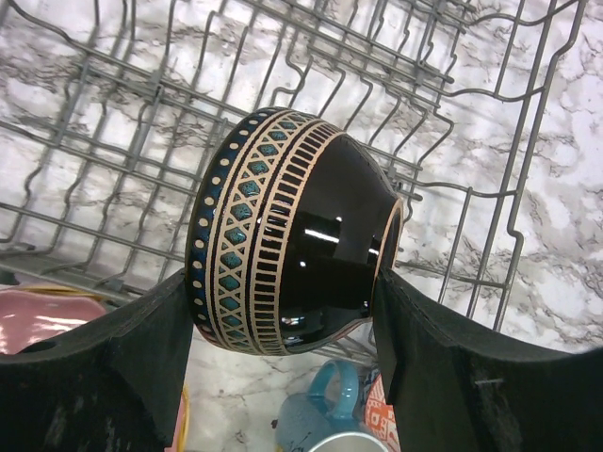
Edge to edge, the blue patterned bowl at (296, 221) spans 74 millimeters.
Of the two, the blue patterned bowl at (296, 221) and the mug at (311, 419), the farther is the mug.
